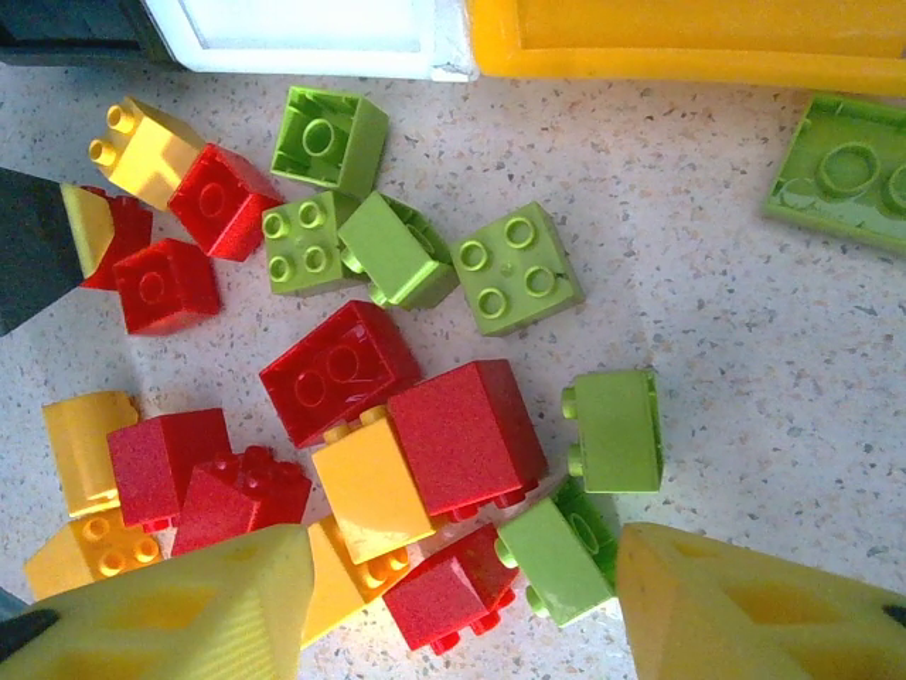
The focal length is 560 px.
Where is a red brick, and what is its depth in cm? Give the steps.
Pixel: (446, 595)
Edge pixels: (434, 554), (476, 634)
Apparent span = √((476 − 434)² + (634 − 554)²) = 90 px
Actual span ≈ 2.6 cm
Depth = focal length × actual span / apparent span = 560 × 2.6 / 90 = 16.2 cm
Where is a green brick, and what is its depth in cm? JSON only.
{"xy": [559, 558], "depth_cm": 15.1}
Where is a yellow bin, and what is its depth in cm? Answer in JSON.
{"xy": [681, 55], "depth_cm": 13.7}
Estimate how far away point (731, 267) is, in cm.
16.3
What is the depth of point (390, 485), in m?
0.17
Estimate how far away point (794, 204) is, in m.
0.15
